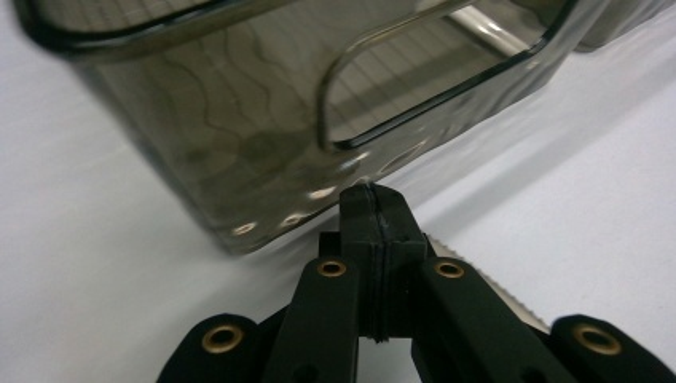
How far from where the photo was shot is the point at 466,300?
2.41 inches

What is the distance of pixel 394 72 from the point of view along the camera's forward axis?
0.487 ft

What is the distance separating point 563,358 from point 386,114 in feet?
0.336

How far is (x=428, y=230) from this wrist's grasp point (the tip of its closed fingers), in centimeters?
2.1

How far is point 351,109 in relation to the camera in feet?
0.458

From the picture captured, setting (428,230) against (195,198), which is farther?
(428,230)

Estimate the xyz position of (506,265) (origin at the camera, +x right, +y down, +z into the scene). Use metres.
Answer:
(0.054, 0.024, 0.110)

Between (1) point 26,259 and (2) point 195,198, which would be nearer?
(2) point 195,198

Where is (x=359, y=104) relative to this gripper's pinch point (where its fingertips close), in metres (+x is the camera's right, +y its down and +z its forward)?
(-0.001, -0.043, 0.027)

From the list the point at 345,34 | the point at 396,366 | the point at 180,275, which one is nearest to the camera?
the point at 345,34

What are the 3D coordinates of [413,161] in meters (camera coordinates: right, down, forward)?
(0.028, -0.011, 0.128)

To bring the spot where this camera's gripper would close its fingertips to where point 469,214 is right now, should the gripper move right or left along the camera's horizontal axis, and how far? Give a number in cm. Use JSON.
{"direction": "right", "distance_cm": 3.6}

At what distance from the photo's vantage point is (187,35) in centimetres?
4.6

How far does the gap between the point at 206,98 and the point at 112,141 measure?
4.06 inches

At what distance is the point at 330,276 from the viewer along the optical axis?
0.220 feet

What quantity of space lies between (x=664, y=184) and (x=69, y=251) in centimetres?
20.8

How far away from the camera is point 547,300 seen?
0.105 metres

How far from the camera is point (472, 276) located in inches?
2.64

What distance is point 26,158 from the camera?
0.130 metres

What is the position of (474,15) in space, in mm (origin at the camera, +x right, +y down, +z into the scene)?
(65, -84, 163)

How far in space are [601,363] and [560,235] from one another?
7.5 centimetres

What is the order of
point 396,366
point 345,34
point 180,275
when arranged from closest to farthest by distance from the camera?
point 345,34
point 396,366
point 180,275

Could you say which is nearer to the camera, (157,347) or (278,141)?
(278,141)

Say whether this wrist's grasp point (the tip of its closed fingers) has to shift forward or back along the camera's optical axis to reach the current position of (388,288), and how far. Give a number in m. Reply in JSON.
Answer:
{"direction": "back", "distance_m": 0.037}

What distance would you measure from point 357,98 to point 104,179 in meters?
0.101

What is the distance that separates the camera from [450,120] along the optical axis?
0.112 meters
